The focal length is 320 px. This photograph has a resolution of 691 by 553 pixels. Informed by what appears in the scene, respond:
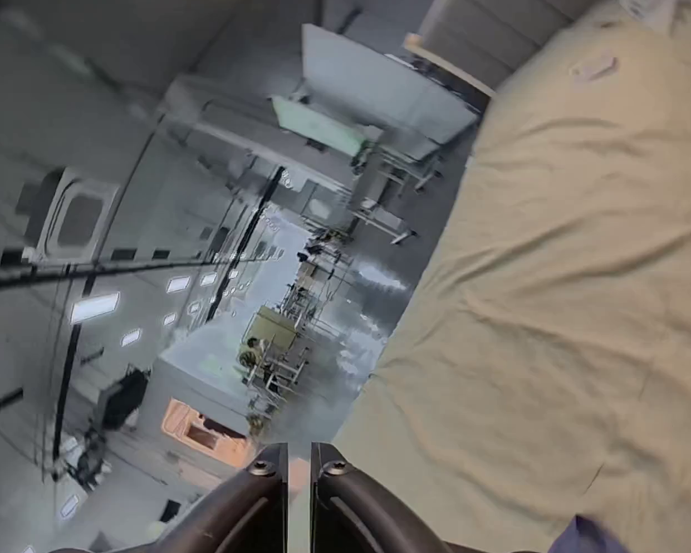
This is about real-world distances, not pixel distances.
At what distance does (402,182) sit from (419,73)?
7.579 ft

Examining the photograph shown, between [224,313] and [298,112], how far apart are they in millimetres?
5302

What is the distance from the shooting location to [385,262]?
379.0 cm

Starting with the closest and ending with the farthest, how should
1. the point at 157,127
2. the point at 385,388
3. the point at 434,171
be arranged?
the point at 385,388
the point at 434,171
the point at 157,127

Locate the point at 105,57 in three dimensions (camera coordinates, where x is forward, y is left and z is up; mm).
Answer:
(3047, 3328, 3430)

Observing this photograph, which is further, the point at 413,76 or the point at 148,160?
the point at 148,160

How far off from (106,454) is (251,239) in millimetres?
6585

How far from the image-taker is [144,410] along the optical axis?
6088mm

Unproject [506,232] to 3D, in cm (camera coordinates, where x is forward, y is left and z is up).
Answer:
(64.1, -35.3, 10.0)

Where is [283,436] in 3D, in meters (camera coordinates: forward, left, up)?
(4.290, 0.882, -2.397)

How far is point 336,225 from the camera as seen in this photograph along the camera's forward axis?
743.8cm

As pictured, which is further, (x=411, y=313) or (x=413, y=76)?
(x=413, y=76)

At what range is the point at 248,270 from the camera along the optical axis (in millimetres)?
7526

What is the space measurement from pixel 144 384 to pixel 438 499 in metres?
8.005

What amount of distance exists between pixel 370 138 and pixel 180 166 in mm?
5104

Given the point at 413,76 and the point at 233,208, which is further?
the point at 233,208

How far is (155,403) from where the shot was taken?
617.8cm

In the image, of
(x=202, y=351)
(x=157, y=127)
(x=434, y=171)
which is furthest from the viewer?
(x=202, y=351)

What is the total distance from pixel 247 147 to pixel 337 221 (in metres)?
2.680

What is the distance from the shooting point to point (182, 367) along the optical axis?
6382 millimetres

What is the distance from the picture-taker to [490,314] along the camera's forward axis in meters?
0.565

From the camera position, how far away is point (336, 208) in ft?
24.524

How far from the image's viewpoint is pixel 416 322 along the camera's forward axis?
0.887 m
